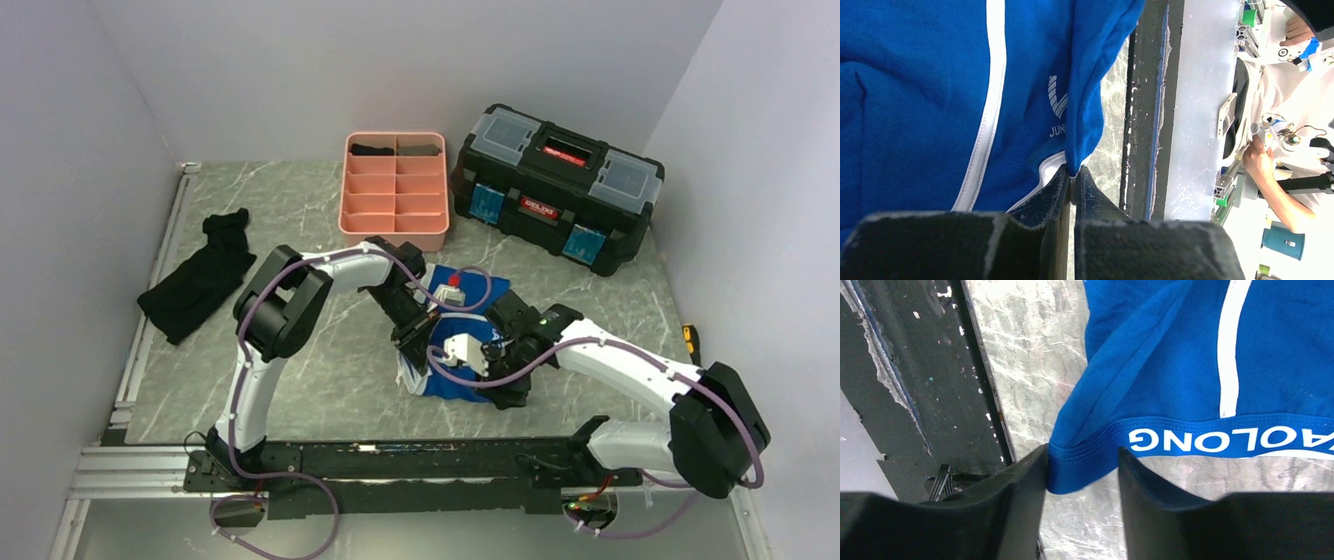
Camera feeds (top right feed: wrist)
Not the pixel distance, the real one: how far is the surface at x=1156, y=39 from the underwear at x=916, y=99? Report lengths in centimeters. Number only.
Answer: 24.3
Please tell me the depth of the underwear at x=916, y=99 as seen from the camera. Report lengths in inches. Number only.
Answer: 4.1
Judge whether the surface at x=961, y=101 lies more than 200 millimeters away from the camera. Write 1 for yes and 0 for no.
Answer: 0
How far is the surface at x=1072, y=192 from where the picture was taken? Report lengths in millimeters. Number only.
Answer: 99
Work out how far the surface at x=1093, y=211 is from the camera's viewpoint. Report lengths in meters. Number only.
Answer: 0.081
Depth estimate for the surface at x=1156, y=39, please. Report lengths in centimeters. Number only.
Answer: 27.3
